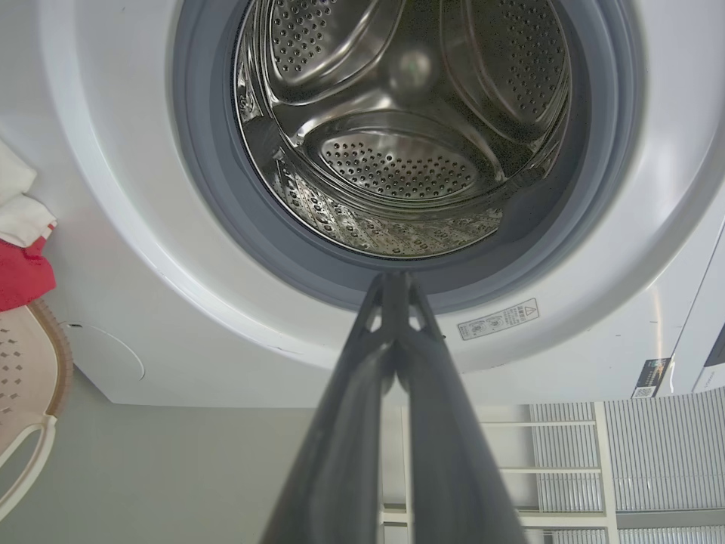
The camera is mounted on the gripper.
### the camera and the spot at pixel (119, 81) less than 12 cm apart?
no

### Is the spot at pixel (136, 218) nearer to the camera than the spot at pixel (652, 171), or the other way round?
spot at pixel (652, 171)

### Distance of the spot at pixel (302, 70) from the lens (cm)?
63.0

